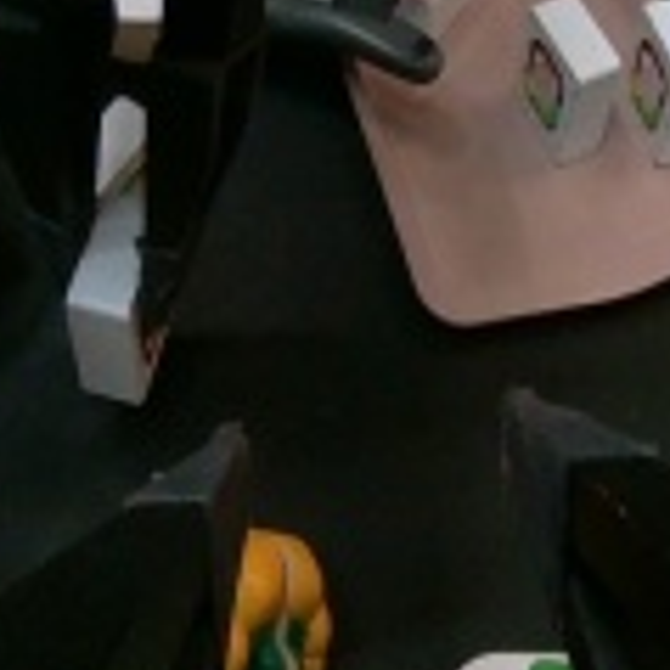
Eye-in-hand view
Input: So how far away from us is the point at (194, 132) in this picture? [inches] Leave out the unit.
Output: 9.1
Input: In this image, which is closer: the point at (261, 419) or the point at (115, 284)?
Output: point at (115, 284)
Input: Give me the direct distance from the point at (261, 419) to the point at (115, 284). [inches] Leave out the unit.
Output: 3.2
